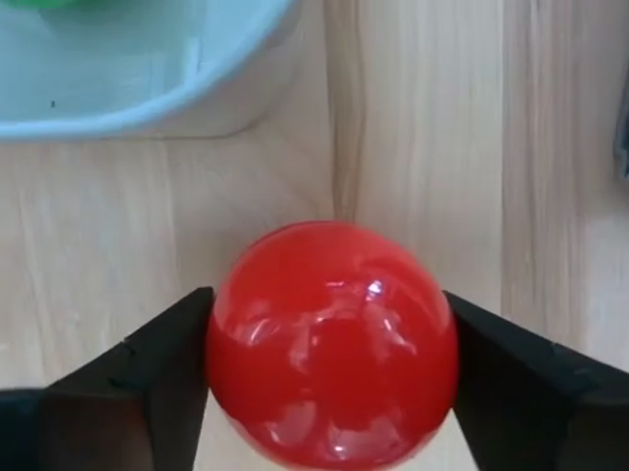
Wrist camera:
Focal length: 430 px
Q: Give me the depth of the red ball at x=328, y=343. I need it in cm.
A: 7.7
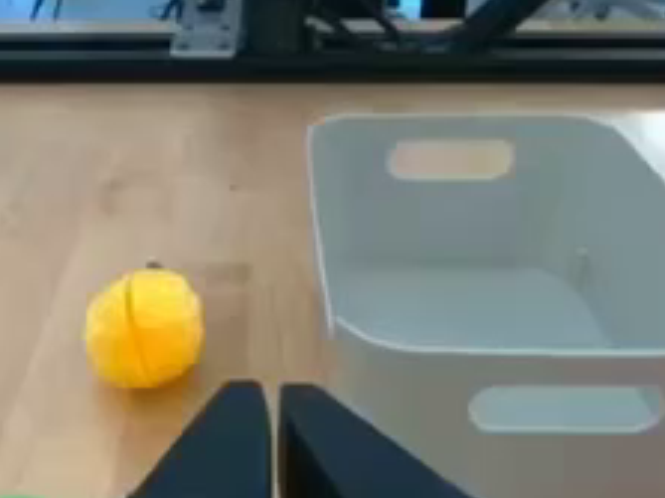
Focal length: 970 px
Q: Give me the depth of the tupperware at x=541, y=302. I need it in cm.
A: 46.3
